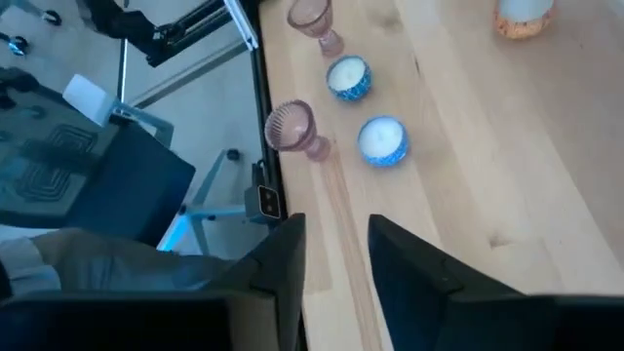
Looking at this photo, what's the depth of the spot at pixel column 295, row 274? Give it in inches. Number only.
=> 3.1
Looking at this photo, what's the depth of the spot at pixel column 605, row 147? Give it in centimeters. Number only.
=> 31.4
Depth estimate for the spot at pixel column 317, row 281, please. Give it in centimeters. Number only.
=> 41.2
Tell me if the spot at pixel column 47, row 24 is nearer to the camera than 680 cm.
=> yep
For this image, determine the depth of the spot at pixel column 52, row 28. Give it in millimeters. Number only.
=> 3380
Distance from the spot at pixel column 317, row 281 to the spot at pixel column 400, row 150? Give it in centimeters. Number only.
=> 19.7
